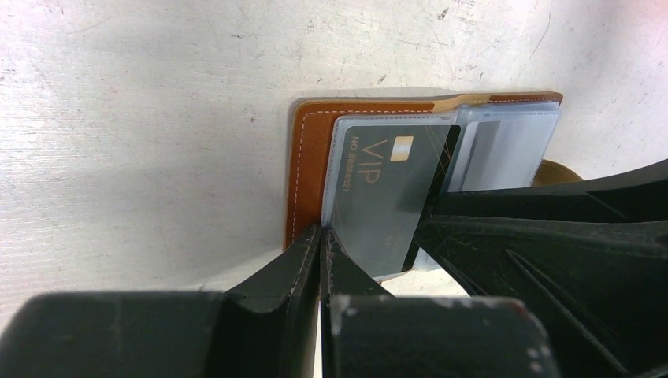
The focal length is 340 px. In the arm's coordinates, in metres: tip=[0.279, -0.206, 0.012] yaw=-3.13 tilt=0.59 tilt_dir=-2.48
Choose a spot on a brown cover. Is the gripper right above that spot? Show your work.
Brown cover: at (316, 112)
Where the gripper would land: (315, 225)
Offset right in the image ≈ 0.000 m
Offset up in the image ≈ 0.054 m
Image right, in the arm's axes = (cos(yaw), sin(yaw)) = (cos(-3.13), sin(-3.13)) = (-1.000, -0.012)
Image up, in the arm's axes = (-sin(yaw), cos(yaw)) = (0.012, -1.000)
Move = offset right · image right + offset up · image up = 0.000 · (-1.000, -0.012) + 0.054 · (0.012, -1.000) = (0.001, -0.054) m
New position = tip + move = (0.279, -0.206) + (0.001, -0.054) = (0.280, -0.260) m
Distance to move = √(0.001² + (-0.054)²) = 0.054 m
Lined up (within 0.02 m)? 0.054 ≥ 0.02, so no
